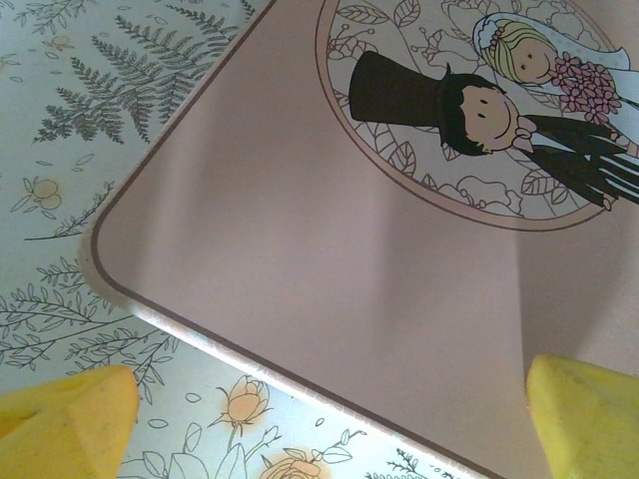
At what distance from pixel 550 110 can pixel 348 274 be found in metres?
0.093

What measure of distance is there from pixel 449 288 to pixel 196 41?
0.208 metres

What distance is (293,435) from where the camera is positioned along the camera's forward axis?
0.159 metres

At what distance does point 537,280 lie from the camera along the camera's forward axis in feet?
0.347

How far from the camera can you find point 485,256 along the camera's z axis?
105 mm

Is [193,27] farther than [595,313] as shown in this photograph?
Yes

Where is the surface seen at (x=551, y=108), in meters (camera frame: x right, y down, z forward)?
(0.077, -0.044, 0.130)

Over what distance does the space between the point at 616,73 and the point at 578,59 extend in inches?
0.61

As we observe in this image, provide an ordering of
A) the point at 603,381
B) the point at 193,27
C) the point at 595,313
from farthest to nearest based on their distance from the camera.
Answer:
the point at 193,27
the point at 595,313
the point at 603,381

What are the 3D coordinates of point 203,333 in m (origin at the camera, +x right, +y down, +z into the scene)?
(-0.027, 0.021, 0.087)

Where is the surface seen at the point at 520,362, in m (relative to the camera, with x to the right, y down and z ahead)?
(0.050, 0.031, 0.097)

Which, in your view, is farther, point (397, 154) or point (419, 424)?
point (397, 154)

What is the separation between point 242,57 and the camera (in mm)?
111

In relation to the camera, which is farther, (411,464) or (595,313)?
(411,464)

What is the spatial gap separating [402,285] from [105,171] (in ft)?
0.529

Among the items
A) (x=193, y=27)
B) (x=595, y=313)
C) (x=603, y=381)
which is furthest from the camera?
(x=193, y=27)

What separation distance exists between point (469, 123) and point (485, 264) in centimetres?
4.6

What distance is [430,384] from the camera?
0.303 feet

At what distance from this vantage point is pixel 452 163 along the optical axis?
0.114 metres

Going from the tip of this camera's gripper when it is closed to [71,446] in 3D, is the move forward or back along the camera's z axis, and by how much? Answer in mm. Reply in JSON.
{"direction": "back", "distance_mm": 21}

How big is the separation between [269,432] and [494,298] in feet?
0.355

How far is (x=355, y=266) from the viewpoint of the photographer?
0.098 meters

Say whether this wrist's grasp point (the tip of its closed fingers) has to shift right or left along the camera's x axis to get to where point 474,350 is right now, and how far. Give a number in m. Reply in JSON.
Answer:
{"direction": "right", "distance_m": 0.036}

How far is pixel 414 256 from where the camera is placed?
101 mm

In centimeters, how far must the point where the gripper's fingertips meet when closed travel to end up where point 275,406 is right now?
8.0

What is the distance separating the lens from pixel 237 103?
10.6 centimetres

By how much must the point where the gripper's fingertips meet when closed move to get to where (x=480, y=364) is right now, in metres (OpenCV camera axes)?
(0.037, -0.004, 0.002)
